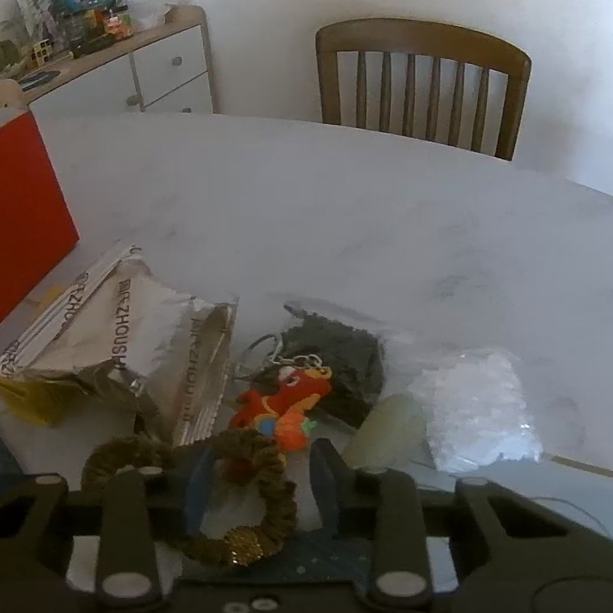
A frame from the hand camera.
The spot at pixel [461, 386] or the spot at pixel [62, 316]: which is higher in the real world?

The spot at pixel [62, 316].

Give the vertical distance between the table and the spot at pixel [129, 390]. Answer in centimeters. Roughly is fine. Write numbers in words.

Three centimetres.

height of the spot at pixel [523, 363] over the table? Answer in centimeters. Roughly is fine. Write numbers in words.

Zero centimetres.

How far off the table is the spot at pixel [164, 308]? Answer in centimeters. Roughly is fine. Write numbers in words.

Four centimetres.

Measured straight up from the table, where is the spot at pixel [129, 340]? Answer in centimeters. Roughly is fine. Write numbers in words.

Four centimetres.

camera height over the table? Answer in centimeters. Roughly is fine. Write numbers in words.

Eighteen centimetres.

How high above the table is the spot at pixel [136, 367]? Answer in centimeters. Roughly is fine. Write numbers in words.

Four centimetres.

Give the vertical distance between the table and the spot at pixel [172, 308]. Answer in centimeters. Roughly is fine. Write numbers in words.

Four centimetres.

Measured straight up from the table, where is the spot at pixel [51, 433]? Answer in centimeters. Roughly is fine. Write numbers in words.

Zero centimetres.

